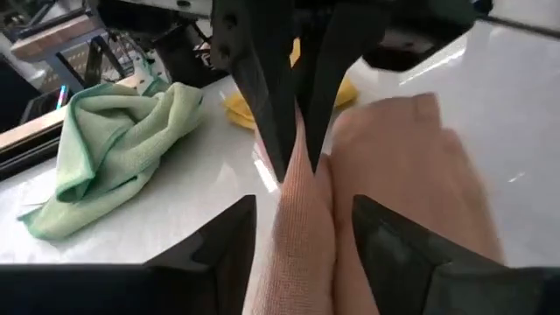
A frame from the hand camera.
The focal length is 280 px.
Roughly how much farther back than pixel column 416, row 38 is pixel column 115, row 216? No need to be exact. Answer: Approximately 6 inches.
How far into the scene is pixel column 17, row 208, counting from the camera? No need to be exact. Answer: I'd say 13 inches.
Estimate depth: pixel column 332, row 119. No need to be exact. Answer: Around 12 inches.
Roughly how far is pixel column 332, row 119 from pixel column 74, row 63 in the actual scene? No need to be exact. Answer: The distance is about 62 inches.
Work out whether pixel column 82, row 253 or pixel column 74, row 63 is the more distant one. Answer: That would be pixel column 74, row 63.
